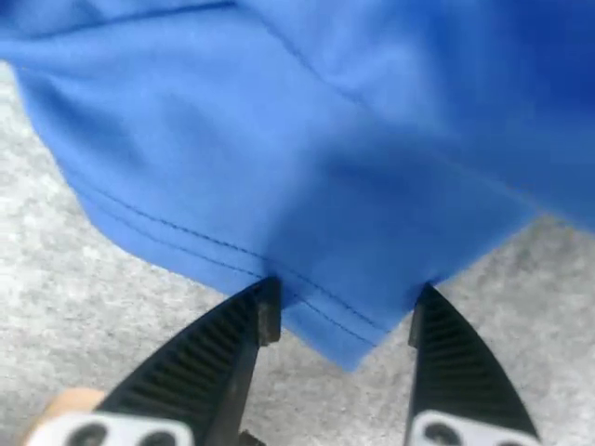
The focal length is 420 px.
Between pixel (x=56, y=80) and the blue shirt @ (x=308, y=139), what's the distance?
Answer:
About 0.060 m
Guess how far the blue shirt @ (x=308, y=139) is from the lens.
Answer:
About 0.100 m
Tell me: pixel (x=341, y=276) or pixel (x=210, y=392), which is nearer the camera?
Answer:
Pixel (x=210, y=392)
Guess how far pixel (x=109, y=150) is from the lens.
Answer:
About 0.102 m
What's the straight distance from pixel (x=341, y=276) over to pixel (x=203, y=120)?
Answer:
About 0.056 m
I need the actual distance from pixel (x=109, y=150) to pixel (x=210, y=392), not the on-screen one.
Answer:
About 0.062 m
